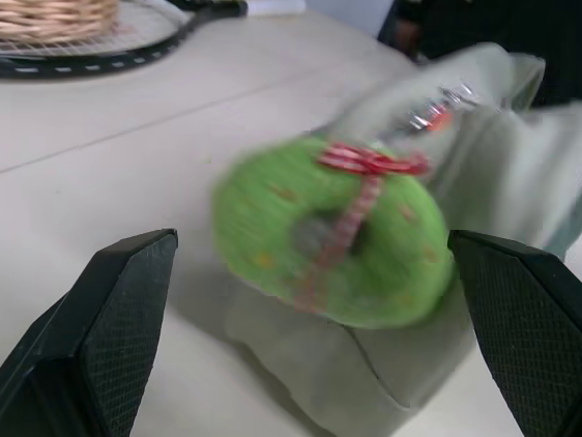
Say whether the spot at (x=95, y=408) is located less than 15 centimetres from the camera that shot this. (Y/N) Y.
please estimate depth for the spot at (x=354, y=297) 12.1 centimetres.
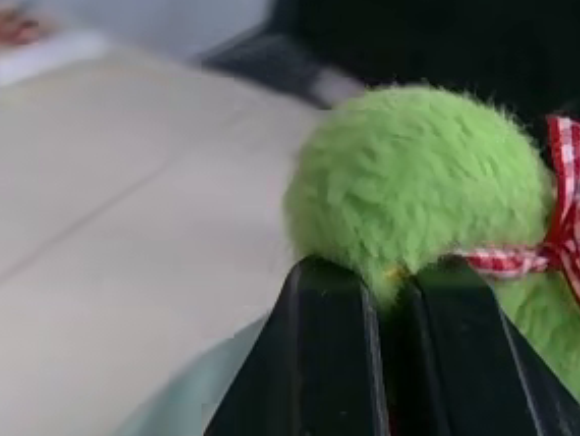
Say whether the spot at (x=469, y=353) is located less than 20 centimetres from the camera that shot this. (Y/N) Y.
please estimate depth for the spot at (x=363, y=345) 7.3 centimetres.
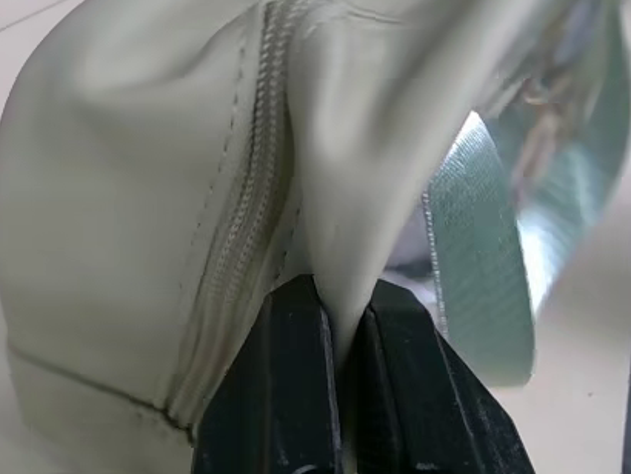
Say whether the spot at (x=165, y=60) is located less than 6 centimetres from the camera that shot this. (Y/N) N.
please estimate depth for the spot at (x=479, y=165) 10.9 centimetres.
